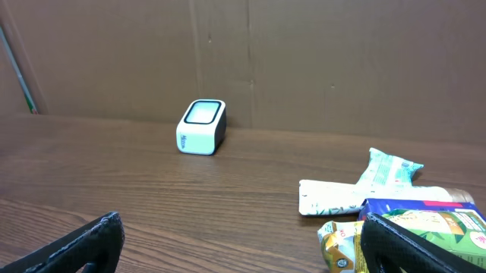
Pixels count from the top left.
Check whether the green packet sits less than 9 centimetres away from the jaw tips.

No

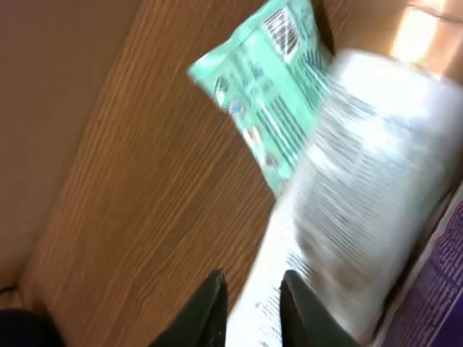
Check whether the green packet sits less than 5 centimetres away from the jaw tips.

No

